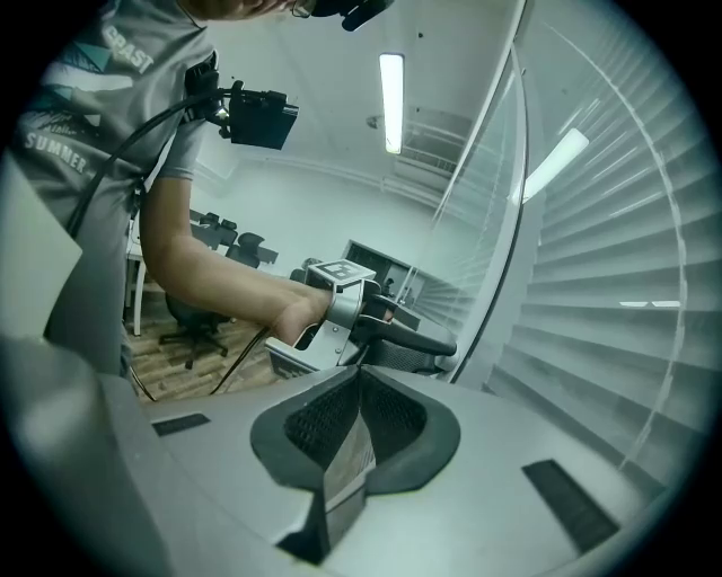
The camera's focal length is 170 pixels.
Q1. Judge whether point (423, 149) lies more than 3m away from the camera. Write 1 for yes and 0 for no.
A1. 0

Q2. is the camera less than 0.08m away from point (489, 305)
Write 1 for yes and 0 for no.
A2. 0

Q3. If you stretched a string from point (258, 356) straight to point (423, 149), how long would it be? No need to be exact.
A3. approx. 3.6m

Q4. Tell me how far it is between point (468, 342) and point (276, 250). No need to be exact.
A4. approx. 3.9m

Q5. Kindly provide the distance between point (315, 194) and point (489, 305). No need to be exact.
A5. approx. 3.9m

Q6. depth of point (258, 356)
No need to be exact.
A6. approx. 1.8m

Q7. Seen from the camera, which is farther off, point (276, 250) or point (468, 342)?
A7. point (276, 250)

Q8. Which sits in front relative to the camera, point (245, 259) or point (315, 194)?
A8. point (245, 259)

